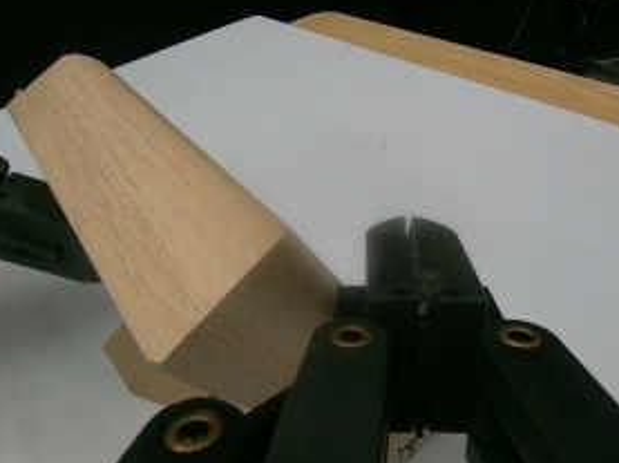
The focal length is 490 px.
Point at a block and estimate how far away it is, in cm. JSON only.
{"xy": [141, 220], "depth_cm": 8.9}
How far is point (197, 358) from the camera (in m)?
0.066
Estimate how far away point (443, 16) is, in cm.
140.8
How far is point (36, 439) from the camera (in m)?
0.184
